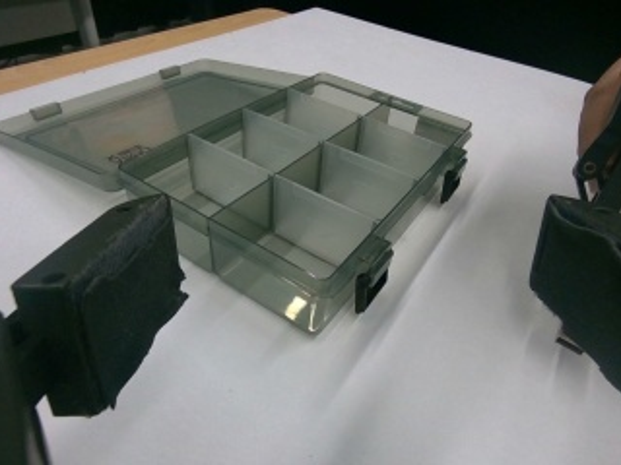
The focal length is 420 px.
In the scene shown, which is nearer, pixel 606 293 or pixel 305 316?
pixel 606 293

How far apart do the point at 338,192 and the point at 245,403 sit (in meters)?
0.14

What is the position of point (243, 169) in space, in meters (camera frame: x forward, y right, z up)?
(0.234, -0.037, 0.035)

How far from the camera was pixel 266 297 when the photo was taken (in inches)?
7.89

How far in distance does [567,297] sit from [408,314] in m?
0.13

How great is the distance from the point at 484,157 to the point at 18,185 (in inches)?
13.37

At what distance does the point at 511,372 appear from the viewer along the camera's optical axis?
18.9cm

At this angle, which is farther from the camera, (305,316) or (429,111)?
(429,111)

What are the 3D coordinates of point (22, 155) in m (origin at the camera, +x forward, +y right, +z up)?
(0.288, -0.194, 0.052)

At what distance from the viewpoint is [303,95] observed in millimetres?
297

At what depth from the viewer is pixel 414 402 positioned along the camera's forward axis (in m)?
0.17

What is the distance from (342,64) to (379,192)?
0.950ft

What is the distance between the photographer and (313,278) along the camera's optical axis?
0.17 metres

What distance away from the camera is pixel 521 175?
1.093 feet

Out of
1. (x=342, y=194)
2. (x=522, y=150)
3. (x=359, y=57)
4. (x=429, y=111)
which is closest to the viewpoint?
(x=342, y=194)

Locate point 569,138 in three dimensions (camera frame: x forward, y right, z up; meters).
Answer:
(0.392, 0.249, 0.090)

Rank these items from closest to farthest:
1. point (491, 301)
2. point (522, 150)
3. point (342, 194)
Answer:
point (491, 301), point (342, 194), point (522, 150)

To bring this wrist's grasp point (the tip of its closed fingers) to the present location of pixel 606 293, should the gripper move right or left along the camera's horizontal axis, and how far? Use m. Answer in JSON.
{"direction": "right", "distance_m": 0.038}

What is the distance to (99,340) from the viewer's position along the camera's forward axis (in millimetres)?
69

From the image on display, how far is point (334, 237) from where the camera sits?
0.22 m

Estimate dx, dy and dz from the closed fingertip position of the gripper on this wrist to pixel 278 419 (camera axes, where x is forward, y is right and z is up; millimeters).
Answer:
(53, -27, -67)

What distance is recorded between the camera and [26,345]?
0.06 m

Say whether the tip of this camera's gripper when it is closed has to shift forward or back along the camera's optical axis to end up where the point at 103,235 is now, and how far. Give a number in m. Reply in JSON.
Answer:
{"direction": "back", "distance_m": 0.036}

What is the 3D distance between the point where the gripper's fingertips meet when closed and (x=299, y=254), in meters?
0.12

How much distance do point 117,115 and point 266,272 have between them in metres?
0.24

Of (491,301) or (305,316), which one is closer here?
(305,316)

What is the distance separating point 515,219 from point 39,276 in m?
0.28
